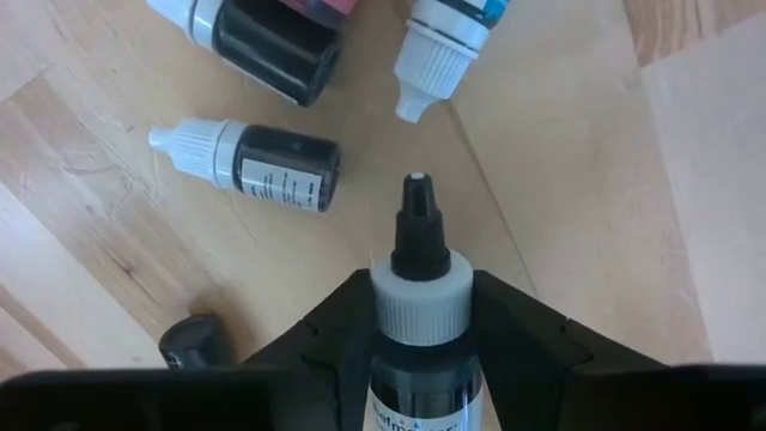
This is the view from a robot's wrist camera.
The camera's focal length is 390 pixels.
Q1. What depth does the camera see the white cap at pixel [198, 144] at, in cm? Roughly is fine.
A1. 10 cm

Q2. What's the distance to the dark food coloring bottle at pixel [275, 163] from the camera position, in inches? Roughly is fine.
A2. 4 in

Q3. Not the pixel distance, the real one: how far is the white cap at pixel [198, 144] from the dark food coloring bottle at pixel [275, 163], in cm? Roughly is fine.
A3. 2 cm

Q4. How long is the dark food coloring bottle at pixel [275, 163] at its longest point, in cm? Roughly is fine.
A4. 5 cm

